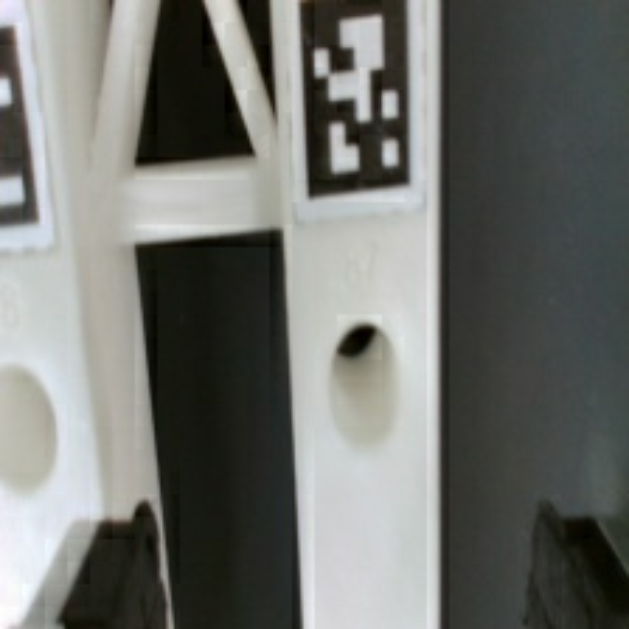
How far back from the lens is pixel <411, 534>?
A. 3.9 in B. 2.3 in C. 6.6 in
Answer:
A
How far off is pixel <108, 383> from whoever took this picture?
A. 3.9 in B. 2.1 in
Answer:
A
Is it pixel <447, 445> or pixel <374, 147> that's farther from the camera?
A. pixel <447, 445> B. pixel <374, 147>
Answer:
A
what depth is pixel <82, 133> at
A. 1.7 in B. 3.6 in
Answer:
B
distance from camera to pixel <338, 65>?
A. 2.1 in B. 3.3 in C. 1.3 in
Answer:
B
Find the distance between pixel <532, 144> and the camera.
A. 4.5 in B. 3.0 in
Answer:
A
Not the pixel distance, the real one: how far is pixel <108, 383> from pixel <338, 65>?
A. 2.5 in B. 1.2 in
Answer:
A
